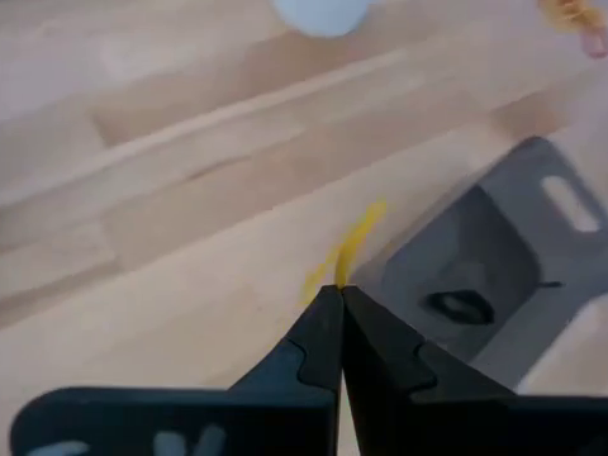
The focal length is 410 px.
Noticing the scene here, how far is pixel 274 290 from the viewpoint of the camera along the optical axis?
1.051 ft

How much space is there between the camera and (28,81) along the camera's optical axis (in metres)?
0.30

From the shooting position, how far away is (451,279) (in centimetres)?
36.5

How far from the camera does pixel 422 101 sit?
398 millimetres

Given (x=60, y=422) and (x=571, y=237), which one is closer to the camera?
(x=60, y=422)

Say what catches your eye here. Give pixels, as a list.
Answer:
- yellow rubber band (347, 247)

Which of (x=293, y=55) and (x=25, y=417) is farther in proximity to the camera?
(x=293, y=55)

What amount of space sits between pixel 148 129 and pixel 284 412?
32.0 centimetres

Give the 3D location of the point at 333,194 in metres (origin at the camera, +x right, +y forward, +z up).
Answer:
(0.025, 0.351, 0.028)

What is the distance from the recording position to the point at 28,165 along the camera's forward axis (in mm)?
286

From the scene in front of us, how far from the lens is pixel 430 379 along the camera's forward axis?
0.197 feet

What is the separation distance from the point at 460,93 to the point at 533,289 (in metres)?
0.20

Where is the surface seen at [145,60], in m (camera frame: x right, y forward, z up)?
(-0.129, 0.326, 0.135)

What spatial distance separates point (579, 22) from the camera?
483mm

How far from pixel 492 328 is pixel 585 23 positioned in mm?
383

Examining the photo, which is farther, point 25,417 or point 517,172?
point 517,172

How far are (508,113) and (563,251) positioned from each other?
15.1cm

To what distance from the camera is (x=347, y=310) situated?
88mm
